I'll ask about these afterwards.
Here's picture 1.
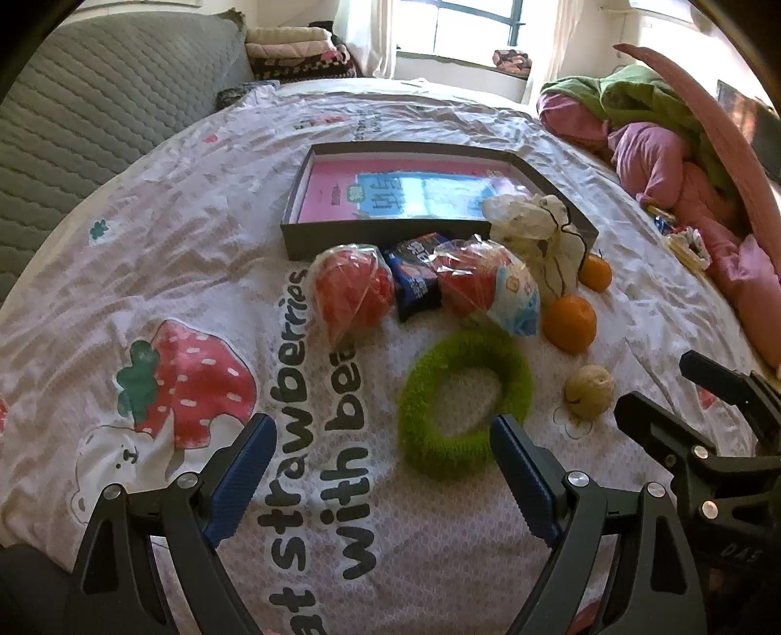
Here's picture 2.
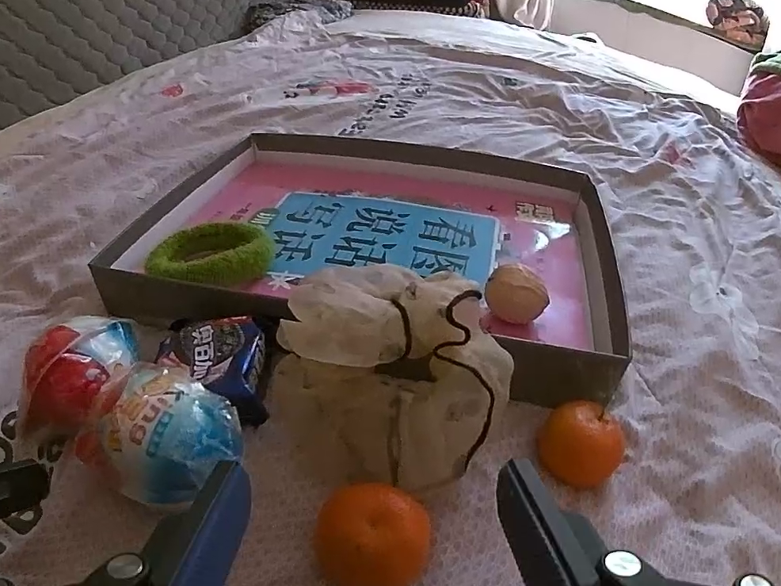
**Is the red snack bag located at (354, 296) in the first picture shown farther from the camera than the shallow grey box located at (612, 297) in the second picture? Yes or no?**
No

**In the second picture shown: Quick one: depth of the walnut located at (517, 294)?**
9.9 in

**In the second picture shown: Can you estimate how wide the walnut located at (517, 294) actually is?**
1.4 in

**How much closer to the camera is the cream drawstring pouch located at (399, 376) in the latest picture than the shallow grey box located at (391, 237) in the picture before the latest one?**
2.0 in

